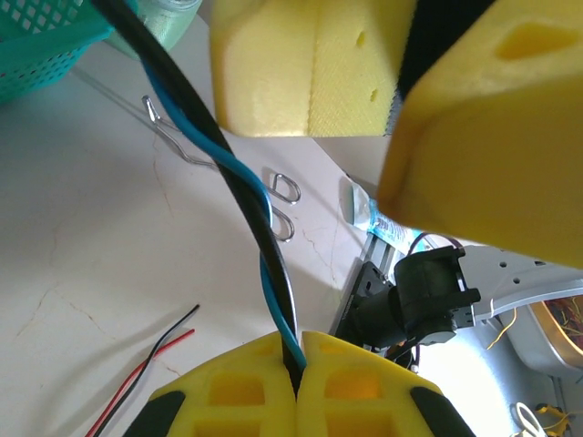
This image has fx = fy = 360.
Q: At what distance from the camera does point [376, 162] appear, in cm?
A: Looks like 67.5 centimeters.
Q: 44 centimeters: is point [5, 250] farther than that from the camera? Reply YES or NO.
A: NO
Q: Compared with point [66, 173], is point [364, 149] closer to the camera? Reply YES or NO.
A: NO
